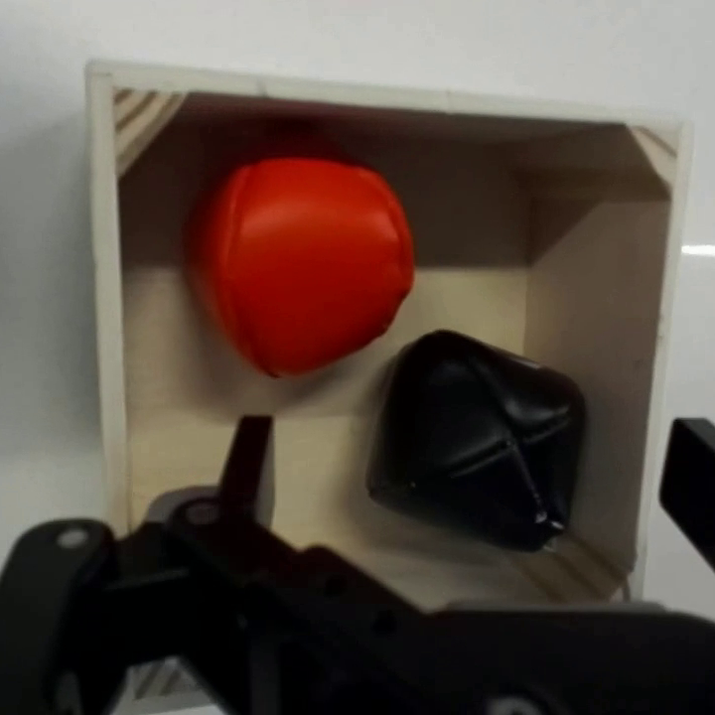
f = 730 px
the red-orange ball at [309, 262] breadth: 2.0 in
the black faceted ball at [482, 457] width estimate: 2.1 in
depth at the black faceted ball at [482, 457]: 7.1 in
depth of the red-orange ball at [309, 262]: 6.4 in
